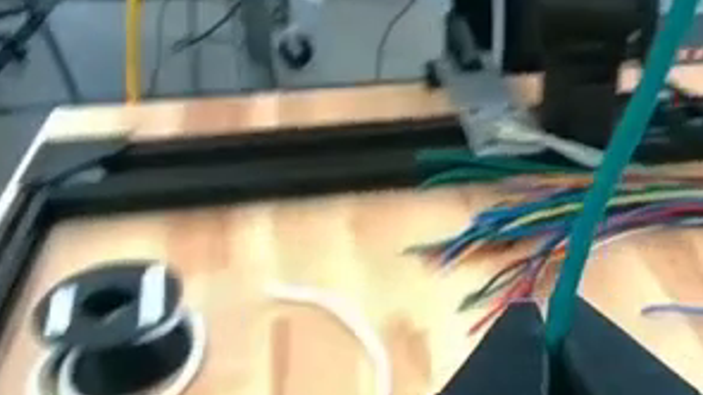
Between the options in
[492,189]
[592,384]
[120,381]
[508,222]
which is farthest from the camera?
[492,189]

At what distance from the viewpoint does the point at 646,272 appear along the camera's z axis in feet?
1.409

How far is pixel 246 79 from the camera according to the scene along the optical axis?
2.180 m

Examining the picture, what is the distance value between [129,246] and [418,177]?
188mm

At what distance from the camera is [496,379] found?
0.250ft

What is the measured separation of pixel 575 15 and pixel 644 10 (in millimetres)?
46

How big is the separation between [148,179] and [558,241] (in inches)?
10.67

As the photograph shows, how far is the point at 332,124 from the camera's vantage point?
23.10 inches

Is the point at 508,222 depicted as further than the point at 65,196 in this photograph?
No

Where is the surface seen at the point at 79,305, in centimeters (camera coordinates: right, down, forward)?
(-12.8, 5.2, 39.6)

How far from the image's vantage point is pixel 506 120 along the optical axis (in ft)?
1.798

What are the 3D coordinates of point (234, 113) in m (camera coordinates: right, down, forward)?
(-0.091, -0.068, 0.649)

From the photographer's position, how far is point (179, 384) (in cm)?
38.5

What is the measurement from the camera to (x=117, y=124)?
0.638 metres

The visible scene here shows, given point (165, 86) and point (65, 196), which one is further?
point (165, 86)

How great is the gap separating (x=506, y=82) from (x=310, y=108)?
16.2cm

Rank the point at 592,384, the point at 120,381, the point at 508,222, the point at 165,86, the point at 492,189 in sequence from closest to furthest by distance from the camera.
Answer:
the point at 592,384
the point at 120,381
the point at 508,222
the point at 492,189
the point at 165,86

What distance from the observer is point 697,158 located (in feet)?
1.731

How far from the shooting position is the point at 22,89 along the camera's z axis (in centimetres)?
269.8

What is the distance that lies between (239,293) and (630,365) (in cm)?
38.3

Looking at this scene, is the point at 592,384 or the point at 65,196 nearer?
the point at 592,384

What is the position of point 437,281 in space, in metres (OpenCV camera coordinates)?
(0.050, 0.048, 0.441)

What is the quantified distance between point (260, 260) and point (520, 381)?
0.405 metres
